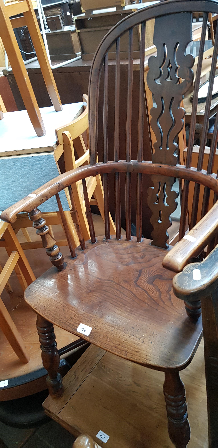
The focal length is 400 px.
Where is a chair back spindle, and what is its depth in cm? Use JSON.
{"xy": [193, 129], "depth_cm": 116.7}
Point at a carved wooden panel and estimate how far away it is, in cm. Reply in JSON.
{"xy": [168, 111], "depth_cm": 118.4}
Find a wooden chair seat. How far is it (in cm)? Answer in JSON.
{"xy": [116, 294], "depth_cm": 116.7}
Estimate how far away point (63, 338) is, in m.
1.611
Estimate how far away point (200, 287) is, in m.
0.780
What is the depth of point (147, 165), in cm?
126.8
